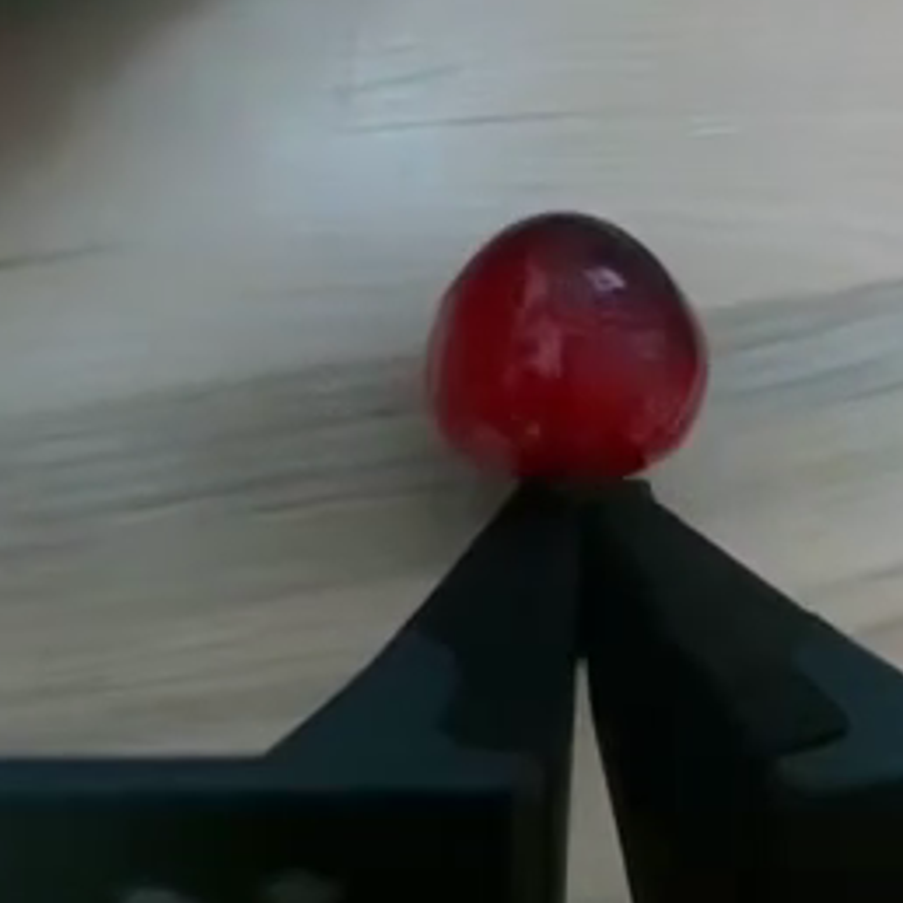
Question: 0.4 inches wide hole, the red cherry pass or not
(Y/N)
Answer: N

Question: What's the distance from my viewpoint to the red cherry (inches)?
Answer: From the viewpoint of this photo, the red cherry is 3.9 inches away.

